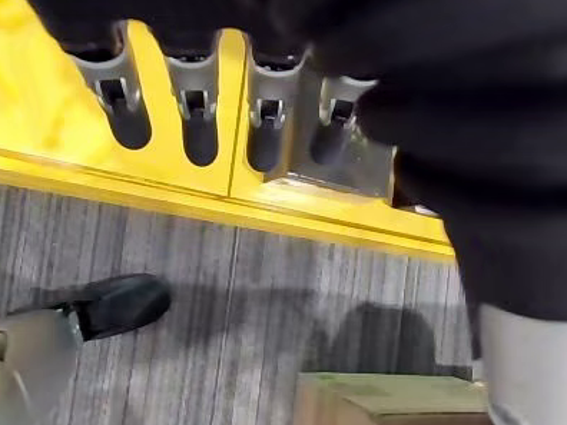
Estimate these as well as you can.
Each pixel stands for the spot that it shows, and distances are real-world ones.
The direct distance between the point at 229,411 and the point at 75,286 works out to 0.275 m.
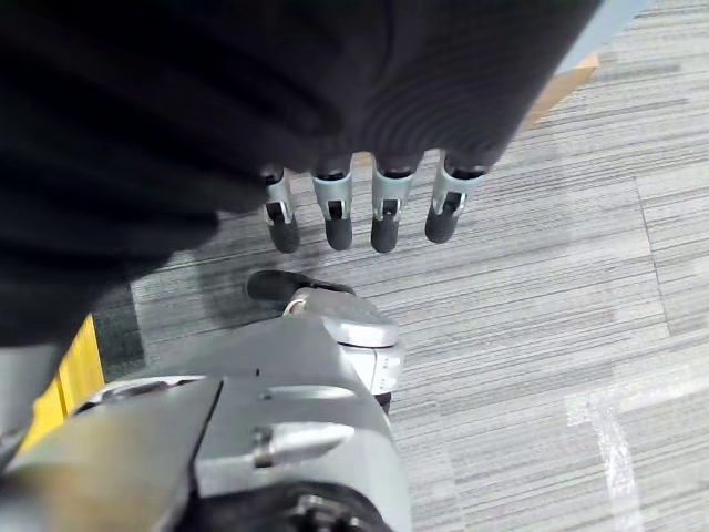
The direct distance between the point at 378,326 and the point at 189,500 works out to 0.236 m.
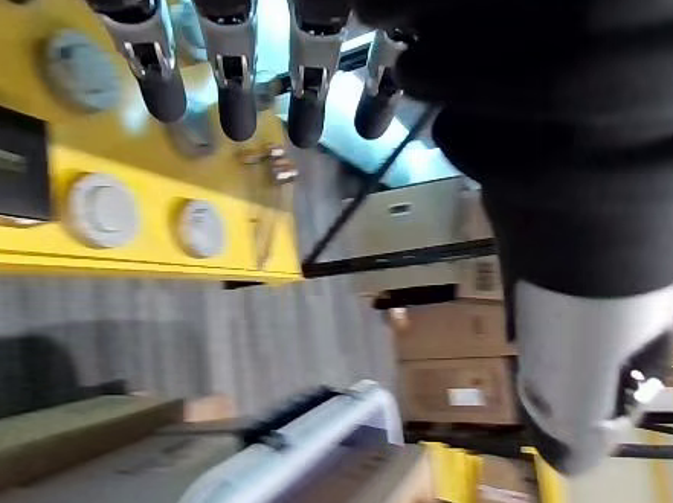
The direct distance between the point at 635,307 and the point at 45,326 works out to 0.805 m.
